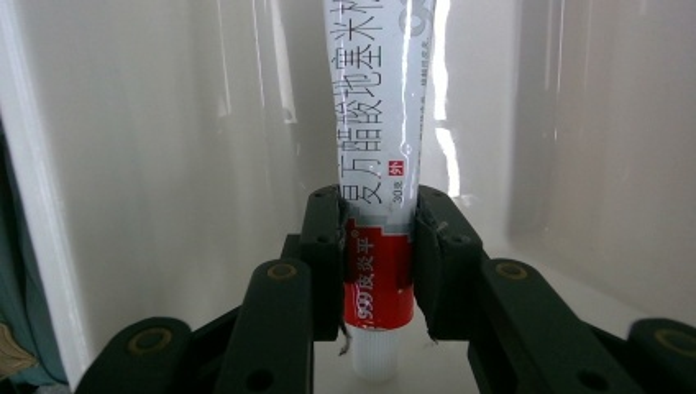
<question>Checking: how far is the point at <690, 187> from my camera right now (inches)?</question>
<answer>About 7.3 inches.</answer>
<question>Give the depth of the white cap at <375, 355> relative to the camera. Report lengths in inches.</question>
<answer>About 4.3 inches.</answer>
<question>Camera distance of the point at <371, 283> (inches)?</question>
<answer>About 3.8 inches.</answer>
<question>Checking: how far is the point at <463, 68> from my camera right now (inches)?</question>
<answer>About 6.9 inches.</answer>
